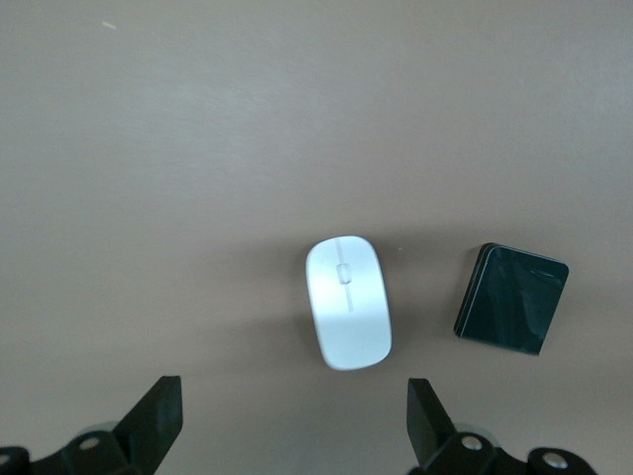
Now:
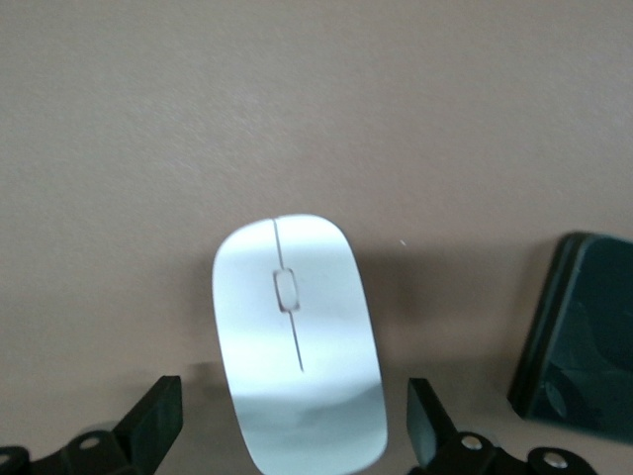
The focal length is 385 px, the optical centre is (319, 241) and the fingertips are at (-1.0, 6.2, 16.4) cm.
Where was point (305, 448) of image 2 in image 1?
[352, 343]
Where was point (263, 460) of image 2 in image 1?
[330, 350]
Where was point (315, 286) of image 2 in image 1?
[358, 272]
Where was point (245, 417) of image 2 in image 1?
[324, 327]
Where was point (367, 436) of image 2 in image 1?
[382, 338]
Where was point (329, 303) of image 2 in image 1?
[365, 280]
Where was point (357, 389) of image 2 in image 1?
[377, 317]
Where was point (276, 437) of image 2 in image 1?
[338, 337]
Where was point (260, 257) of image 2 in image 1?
[331, 258]
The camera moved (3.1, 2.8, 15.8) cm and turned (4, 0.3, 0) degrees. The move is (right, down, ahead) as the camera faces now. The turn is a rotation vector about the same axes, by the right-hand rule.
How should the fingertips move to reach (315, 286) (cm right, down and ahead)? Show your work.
Same point in image 1: (358, 272)
Lens distortion: small
With the camera's turn undone = (358, 272) rotated by (-4, -0.3, 0) degrees = (356, 299)
Shift in x = 356 − 315 = 41 px
Pixels from centre = 356 − 319 = 37 px
Depth = (focal length × move right − pixels from centre × move ahead) ÷ shift = (385 × 3.1 − 37 × 15.8) ÷ 41 = (1193.5 − 584.6) ÷ 41 = 608.9 ÷ 41 = 14.9 cm
Right of the camera = (x − centre x) × depth ÷ focal length = (315 − 319) × 14.9 ÷ 385 = -0.2 cm
Down from the camera = (y − centre y) × depth ÷ focal length = (286 − 241) × 14.9 ÷ 385 = 1.7 cm
Offset = (right, down, depth) − fingertips = (-0.2, 1.7, 14.9) − (-1.0, 6.2, 16.4) = (0.8, -4.5, -1.5) cm
If I closed now, would that point be between the fingertips? no
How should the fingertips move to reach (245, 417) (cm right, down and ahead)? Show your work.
Same point in image 1: (324, 327)
Lens distortion: small
With the camera's turn undone = (324, 327) rotated by (-4, -0.3, 0) degrees = (322, 356)
Shift in x = 322 − 245 = 77 px
Pixels from centre = 322 − 319 = 3 px
Depth = (focal length × move right − pixels from centre × move ahead) ÷ shift = (385 × 3.1 − 3 × 15.8) ÷ 77 = (1193.5 − 47.4) ÷ 77 = 1146.1 ÷ 77 = 14.9 cm
Right of the camera = (x − centre x) × depth ÷ focal length = (245 − 319) × 14.9 ÷ 385 = -2.9 cm
Down from the camera = (y − centre y) × depth ÷ focal length = (417 − 241) × 14.9 ÷ 385 = 6.8 cm
Offset = (right, down, depth) − fingertips = (-2.9, 6.8, 14.9) − (-1.0, 6.2, 16.4) = (-1.9, 0.6, -1.5) cm
If I closed now, would that point be between the fingertips? yes
